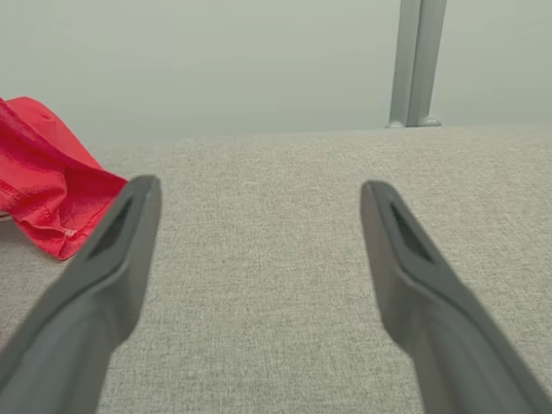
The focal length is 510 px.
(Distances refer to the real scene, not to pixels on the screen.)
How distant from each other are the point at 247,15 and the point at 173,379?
0.494 m

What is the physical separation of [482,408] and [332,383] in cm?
17.9

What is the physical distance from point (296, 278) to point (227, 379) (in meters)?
0.075

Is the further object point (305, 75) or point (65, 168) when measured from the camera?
point (305, 75)

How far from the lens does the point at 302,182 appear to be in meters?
0.386

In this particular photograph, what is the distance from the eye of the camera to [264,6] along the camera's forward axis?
615 millimetres

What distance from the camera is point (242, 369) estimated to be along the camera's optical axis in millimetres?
243

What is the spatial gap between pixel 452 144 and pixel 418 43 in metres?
0.316

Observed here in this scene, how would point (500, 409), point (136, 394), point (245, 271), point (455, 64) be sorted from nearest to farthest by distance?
point (500, 409) < point (136, 394) < point (245, 271) < point (455, 64)

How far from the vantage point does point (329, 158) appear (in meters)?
0.419

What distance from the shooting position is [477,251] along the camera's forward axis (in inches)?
12.35

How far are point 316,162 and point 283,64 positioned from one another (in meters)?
0.296

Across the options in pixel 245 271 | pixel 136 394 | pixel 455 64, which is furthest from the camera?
pixel 455 64

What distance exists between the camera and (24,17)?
21.31 inches

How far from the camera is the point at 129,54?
59.9 centimetres

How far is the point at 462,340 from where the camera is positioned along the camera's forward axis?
76mm

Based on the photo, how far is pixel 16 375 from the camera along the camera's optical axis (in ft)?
0.218

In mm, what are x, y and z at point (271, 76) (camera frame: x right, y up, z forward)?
(-6, 176, 670)

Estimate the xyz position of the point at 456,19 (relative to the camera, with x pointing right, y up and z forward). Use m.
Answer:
(0.249, 0.260, 0.692)

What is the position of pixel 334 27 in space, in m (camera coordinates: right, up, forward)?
(0.077, 0.238, 0.657)

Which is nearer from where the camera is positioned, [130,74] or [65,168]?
[65,168]

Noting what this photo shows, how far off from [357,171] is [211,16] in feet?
1.064

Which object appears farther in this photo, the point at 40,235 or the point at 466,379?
the point at 40,235
